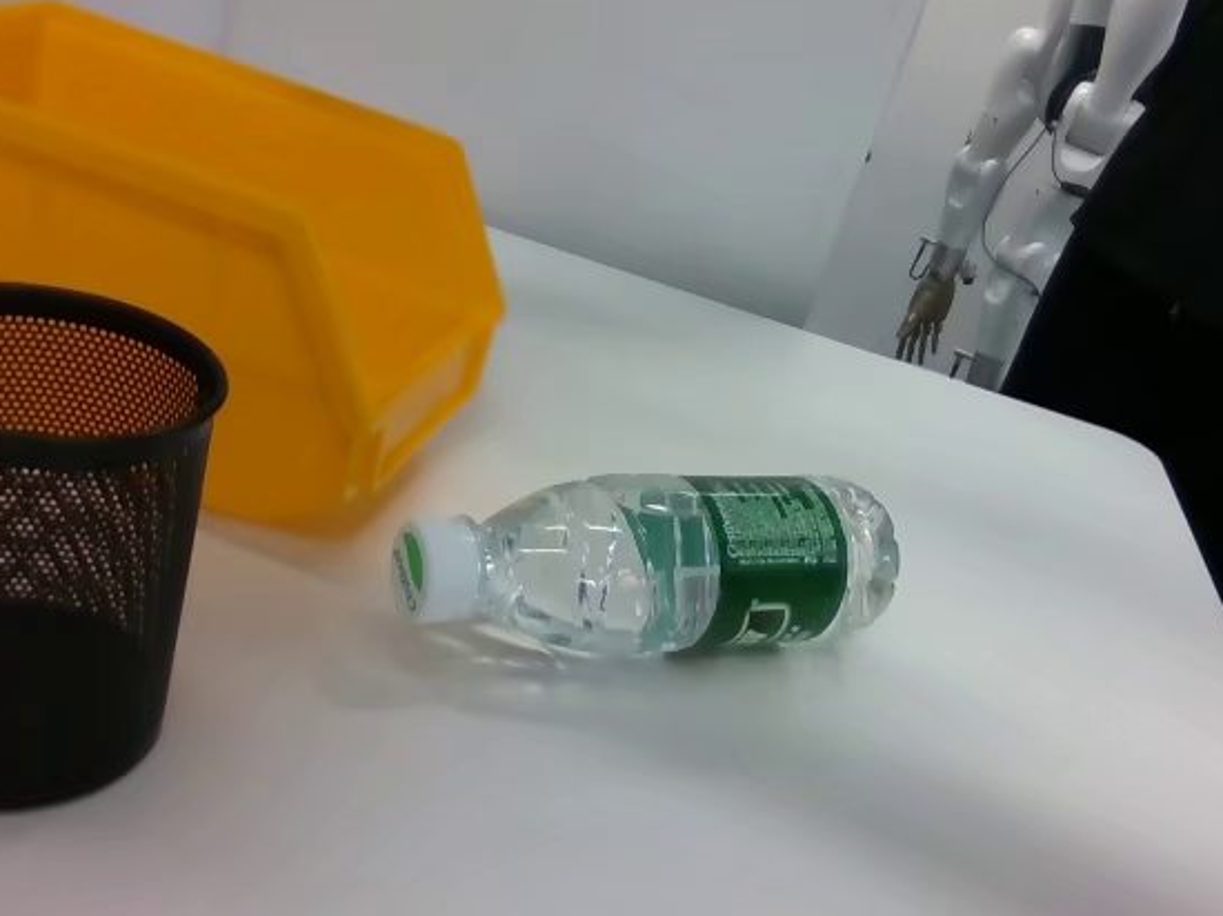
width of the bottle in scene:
58 millimetres
